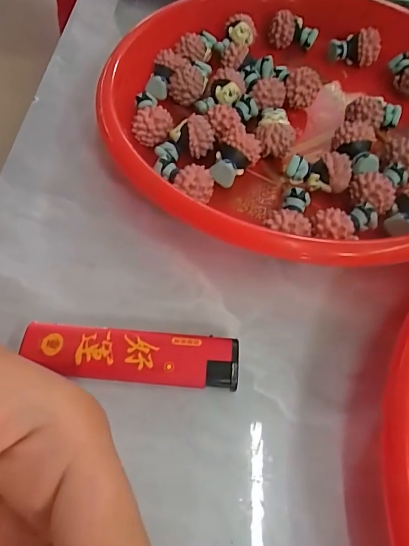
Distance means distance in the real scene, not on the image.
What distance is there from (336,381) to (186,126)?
0.422 ft

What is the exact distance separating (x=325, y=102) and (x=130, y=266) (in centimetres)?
14.4

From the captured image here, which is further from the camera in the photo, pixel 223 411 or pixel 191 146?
pixel 191 146

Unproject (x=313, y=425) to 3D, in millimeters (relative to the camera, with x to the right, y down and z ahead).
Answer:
(39, 54, 143)

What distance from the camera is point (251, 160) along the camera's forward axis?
7.52 inches

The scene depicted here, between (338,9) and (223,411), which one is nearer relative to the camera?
(223,411)

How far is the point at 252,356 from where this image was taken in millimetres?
154

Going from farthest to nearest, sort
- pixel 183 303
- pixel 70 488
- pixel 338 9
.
pixel 338 9 > pixel 183 303 > pixel 70 488

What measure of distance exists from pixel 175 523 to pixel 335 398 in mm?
70

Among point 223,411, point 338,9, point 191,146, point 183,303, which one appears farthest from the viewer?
point 338,9

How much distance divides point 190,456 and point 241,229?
0.270ft

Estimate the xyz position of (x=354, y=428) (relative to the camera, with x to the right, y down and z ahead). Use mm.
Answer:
(53, 55, 142)

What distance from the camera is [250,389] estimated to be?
14.8 centimetres

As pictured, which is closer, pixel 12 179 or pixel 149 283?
pixel 149 283

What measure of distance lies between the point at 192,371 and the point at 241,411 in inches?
0.90

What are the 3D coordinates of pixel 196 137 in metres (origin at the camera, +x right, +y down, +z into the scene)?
(-0.004, -0.063, 0.187)

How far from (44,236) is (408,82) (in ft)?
0.687

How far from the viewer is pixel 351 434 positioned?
0.463 feet

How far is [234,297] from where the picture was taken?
0.548ft

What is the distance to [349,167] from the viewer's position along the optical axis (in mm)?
179

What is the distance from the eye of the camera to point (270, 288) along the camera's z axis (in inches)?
6.70

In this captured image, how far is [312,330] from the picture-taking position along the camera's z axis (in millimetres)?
162

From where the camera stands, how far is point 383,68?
242 mm
